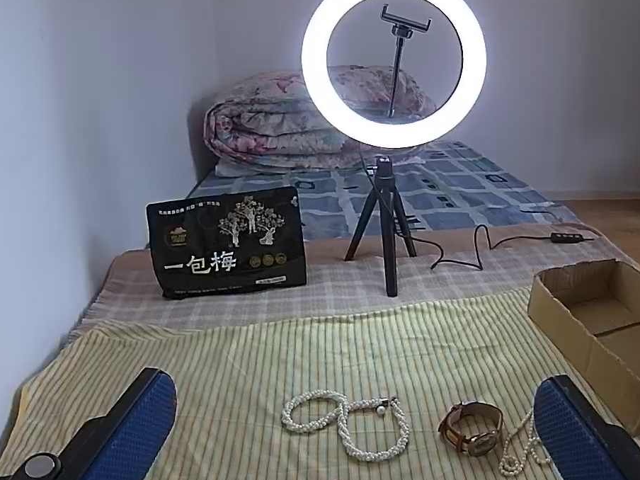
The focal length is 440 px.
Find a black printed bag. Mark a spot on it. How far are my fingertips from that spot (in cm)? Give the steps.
Where the fingertips would meet: pixel (350, 365), depth ≈ 13.1 cm
Black printed bag: pixel (228, 244), depth ≈ 63.1 cm
Forward = object depth − fingertip depth = 63.1 − 13.1 = 50.0 cm
Right of the fingertips ≈ -18.1 cm
Down from the fingertips ≈ -4.6 cm
Distance = √(forward² + right² + down²) = √(50.0² + (-18.1)² + (-4.6)²) = 53.4 cm
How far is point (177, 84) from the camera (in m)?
1.122
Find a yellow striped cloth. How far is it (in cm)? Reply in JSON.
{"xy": [243, 371], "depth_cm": 47.8}
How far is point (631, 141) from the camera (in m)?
1.916
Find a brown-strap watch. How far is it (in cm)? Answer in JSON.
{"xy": [473, 428], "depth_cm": 39.1}
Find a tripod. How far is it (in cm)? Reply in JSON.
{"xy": [387, 194], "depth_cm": 64.9}
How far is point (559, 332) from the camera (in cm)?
47.7
